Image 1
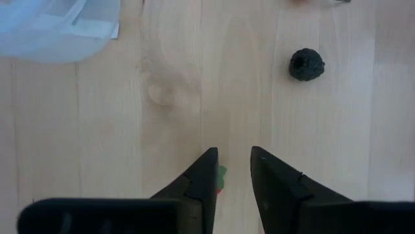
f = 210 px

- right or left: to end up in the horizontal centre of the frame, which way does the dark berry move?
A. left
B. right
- A
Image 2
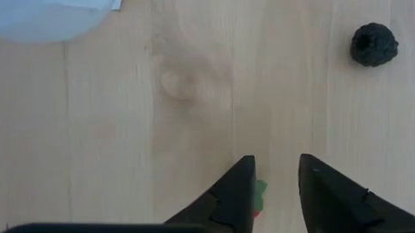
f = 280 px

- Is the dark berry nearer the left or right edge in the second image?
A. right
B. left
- A
